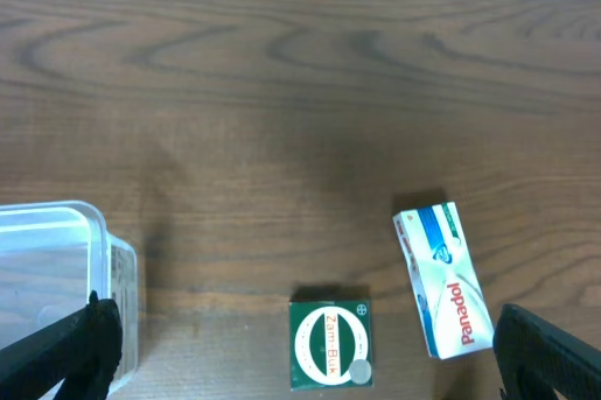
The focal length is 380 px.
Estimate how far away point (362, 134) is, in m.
0.366
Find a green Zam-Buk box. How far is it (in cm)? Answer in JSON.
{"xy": [329, 324], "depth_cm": 29.0}
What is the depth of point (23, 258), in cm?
30.6
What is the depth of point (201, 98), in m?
0.360
